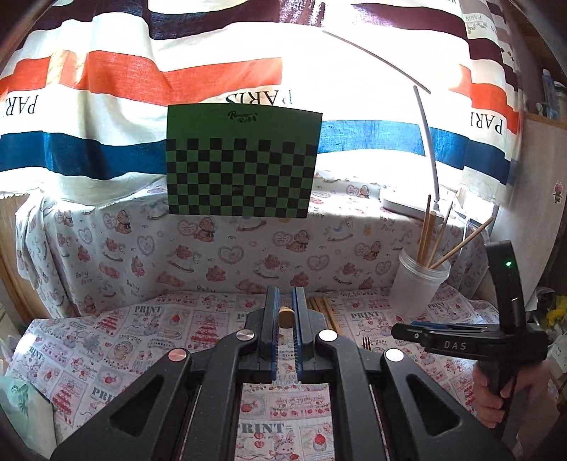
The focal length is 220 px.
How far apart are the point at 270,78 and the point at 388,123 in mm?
239

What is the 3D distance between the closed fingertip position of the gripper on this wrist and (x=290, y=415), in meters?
0.154

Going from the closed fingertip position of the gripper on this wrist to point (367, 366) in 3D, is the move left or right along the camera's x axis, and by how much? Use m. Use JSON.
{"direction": "right", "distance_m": 0.031}

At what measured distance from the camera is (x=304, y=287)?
356 mm

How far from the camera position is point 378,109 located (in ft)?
1.100

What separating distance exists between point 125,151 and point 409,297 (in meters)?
0.490

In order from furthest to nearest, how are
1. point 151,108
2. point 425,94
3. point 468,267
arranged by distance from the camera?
point 468,267 > point 425,94 > point 151,108

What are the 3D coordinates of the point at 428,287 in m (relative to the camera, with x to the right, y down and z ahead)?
(0.230, 0.079, 0.278)

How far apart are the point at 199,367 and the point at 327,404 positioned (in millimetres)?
197

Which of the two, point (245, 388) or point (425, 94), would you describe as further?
point (425, 94)

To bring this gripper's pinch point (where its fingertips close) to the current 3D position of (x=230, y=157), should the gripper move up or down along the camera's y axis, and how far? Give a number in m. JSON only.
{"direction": "up", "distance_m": 0.122}

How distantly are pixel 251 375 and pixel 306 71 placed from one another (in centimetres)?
43.9

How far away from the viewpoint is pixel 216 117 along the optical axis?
19.9 centimetres

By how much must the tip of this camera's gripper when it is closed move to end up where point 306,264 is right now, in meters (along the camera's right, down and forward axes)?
(0.037, 0.008, 0.204)

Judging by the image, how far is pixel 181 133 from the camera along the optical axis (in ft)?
0.655

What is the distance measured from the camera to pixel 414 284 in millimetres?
291

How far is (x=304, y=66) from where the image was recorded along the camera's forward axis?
1.025 feet

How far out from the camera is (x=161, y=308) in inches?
11.25

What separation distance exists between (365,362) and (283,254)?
10.04 inches

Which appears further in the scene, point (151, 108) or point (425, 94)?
point (425, 94)

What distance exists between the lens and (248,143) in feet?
0.715

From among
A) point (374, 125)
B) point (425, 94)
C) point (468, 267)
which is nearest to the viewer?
point (425, 94)

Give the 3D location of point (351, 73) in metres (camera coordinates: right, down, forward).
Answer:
(0.129, -0.303, 0.306)

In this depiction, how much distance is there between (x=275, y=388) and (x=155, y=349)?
6.16 inches

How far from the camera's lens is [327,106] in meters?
0.343

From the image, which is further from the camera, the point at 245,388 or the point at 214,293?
the point at 214,293

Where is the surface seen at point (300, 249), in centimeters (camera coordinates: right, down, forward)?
(2.7, 1.9, 32.0)
